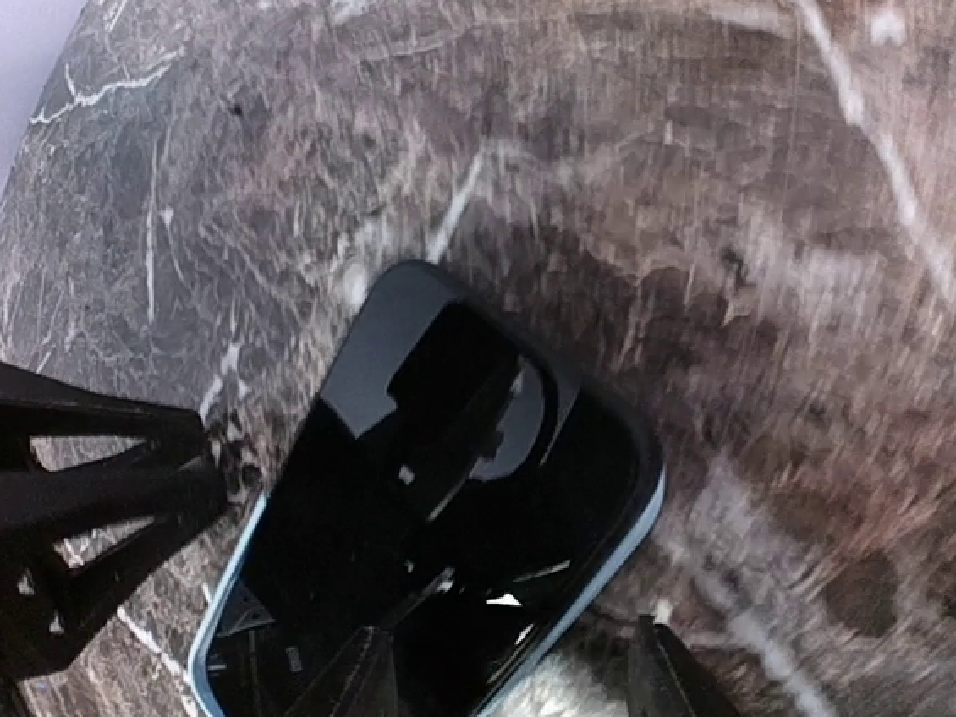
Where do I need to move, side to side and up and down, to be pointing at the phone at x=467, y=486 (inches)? left: 0.3, up: 0.8
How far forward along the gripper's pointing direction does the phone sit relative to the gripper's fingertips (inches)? 0.9
